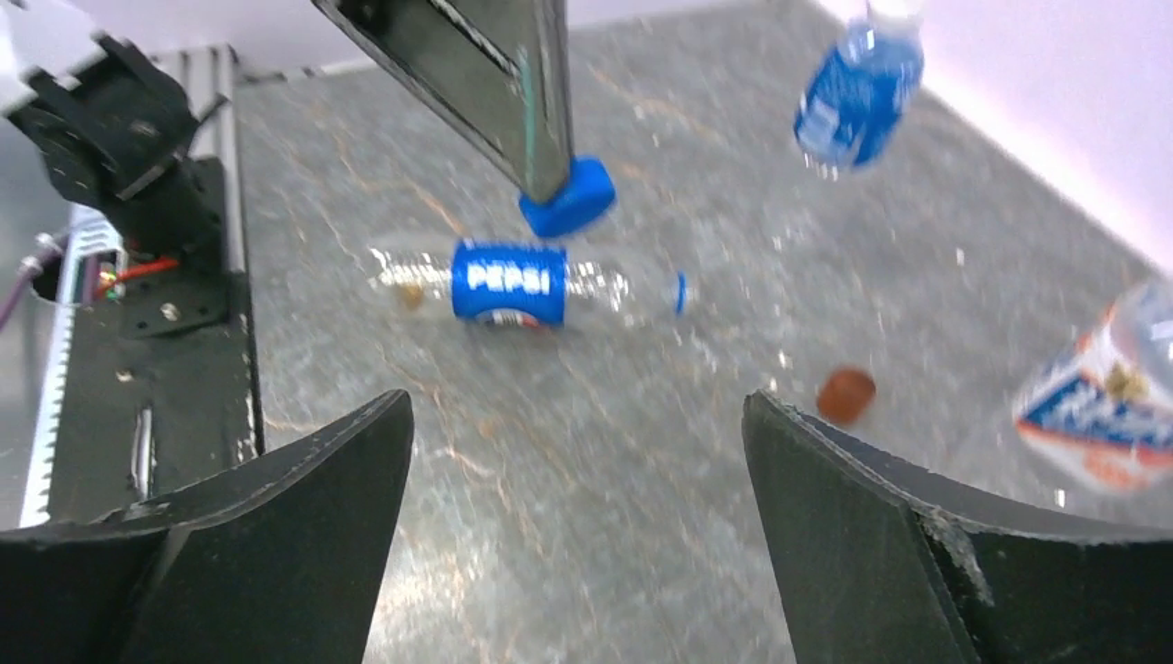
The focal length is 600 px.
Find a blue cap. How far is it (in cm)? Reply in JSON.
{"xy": [555, 217], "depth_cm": 18.2}
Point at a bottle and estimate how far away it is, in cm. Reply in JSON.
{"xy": [865, 82], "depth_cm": 36.5}
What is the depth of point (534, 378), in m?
0.413
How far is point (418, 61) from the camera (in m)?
0.174
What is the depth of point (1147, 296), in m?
0.266
